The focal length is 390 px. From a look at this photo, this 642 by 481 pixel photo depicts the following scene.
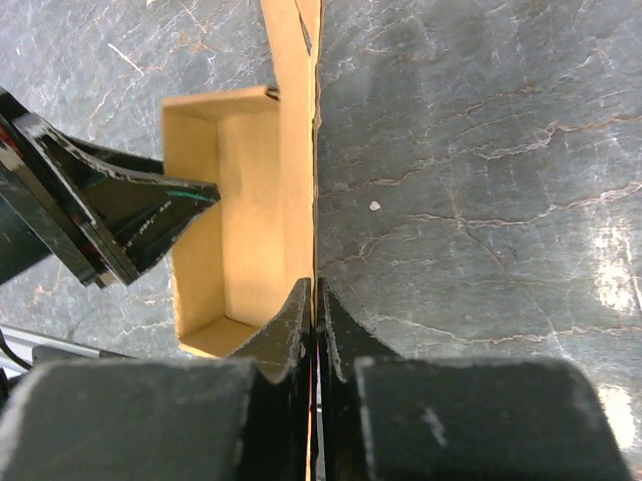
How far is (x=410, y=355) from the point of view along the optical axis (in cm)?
26.0

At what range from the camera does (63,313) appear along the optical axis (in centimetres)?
49.1

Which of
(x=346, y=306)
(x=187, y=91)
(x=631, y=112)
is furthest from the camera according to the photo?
(x=187, y=91)

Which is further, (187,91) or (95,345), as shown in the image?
(95,345)

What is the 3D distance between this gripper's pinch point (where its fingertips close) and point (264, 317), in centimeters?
17.4

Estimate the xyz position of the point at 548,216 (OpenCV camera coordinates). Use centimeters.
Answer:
(12.6, -1.3, 21.4)

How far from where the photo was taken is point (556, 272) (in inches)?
8.42

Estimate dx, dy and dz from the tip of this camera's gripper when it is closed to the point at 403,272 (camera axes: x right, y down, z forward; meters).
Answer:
(0.058, 0.002, 0.109)

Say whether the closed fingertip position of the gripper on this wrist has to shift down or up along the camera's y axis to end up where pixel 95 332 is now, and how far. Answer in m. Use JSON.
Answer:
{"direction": "down", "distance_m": 0.089}

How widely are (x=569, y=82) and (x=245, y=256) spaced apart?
0.788ft

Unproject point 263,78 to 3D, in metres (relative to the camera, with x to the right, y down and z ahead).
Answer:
(-0.044, -0.127, 0.305)

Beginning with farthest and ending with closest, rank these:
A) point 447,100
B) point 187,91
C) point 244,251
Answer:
point 187,91
point 244,251
point 447,100

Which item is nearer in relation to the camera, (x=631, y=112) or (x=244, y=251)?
(x=631, y=112)

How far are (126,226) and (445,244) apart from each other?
192 mm

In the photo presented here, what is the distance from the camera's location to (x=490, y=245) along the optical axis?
0.230 meters

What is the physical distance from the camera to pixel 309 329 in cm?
10.0

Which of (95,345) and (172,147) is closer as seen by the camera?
(172,147)

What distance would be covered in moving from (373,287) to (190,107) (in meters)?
0.178

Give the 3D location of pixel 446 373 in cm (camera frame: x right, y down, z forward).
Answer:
(1.1, 1.1, 3.3)

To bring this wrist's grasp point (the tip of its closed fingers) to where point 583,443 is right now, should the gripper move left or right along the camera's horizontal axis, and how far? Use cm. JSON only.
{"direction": "right", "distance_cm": 2.3}

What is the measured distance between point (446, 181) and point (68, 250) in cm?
21.7

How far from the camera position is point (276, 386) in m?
0.043

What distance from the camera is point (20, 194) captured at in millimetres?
180

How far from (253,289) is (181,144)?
0.122 metres

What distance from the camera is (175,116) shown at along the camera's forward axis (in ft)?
0.906

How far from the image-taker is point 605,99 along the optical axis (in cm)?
19.7
